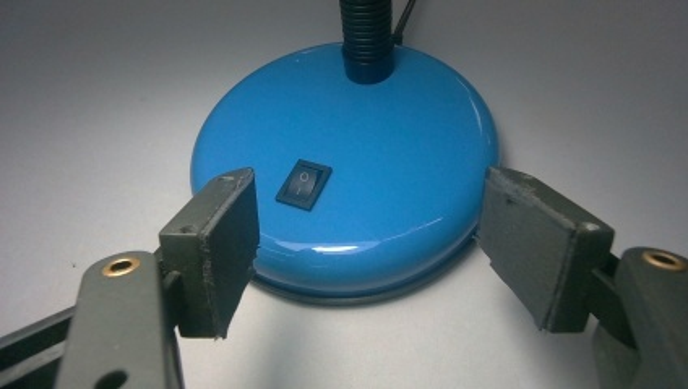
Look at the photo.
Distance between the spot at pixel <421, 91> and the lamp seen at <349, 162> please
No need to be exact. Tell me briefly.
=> The distance is about 5 cm.
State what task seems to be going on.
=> The gripper seems to be approaching the blue lamp base, perhaps to press its switch or take hold of it.
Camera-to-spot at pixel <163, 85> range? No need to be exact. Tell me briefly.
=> It's 22 cm away.
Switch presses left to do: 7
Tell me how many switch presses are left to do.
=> 7 switch presses
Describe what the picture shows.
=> Two dark gripper fingers are positioned around a round, glossy blue lamp base with a black switch and a ribbed black stem, on a pale surface.
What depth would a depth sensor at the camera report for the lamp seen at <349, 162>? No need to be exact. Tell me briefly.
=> Maybe 14 cm.
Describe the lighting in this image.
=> The lighting is somewhat dim and uneven, with darker corners and a bright reflection on the glossy surface.
